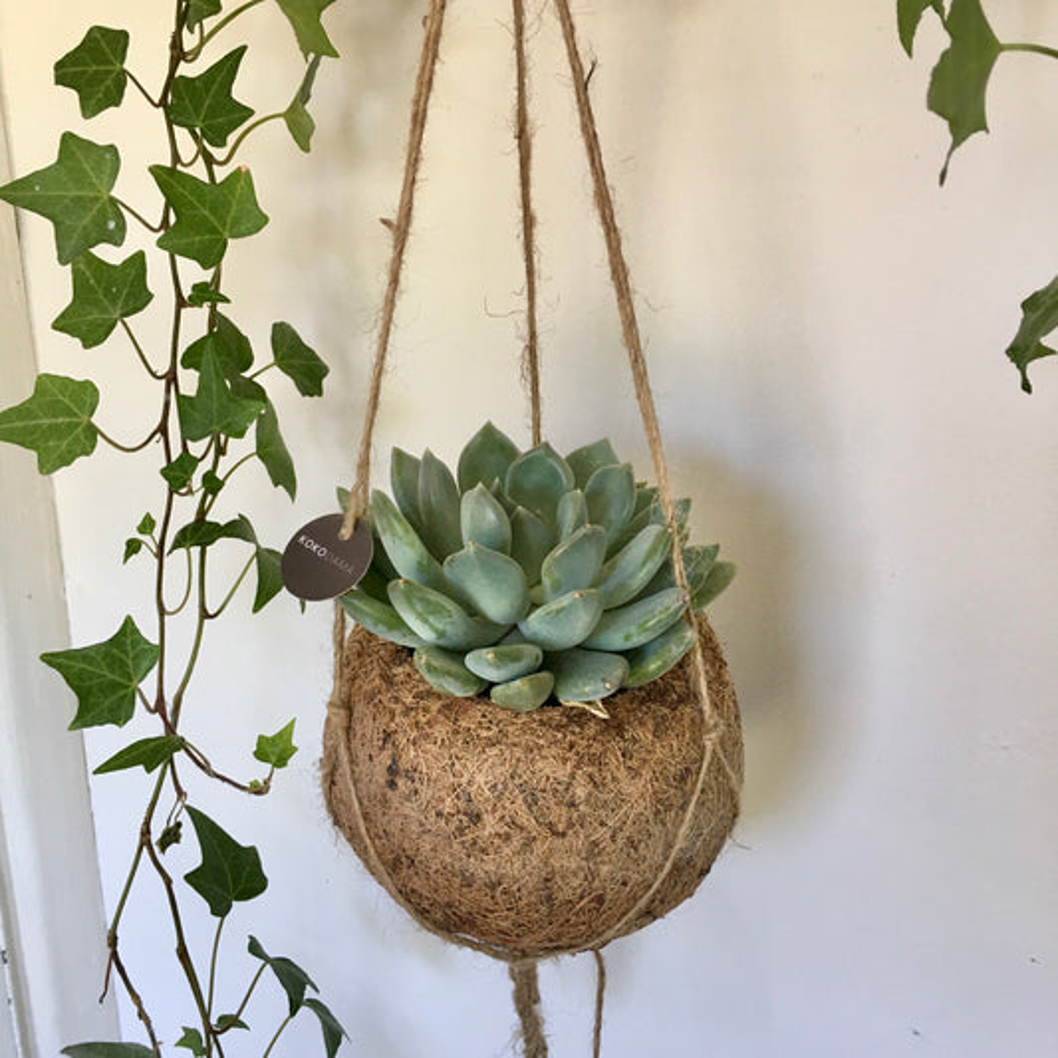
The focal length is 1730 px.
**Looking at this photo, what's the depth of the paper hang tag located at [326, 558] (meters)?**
0.609 m

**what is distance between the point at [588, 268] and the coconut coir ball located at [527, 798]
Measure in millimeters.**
264 mm

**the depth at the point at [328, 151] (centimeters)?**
77.2 cm

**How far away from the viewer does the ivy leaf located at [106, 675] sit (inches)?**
26.7 in

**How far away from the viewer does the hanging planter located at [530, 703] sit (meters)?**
0.587 m

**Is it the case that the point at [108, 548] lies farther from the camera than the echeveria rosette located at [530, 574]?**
Yes

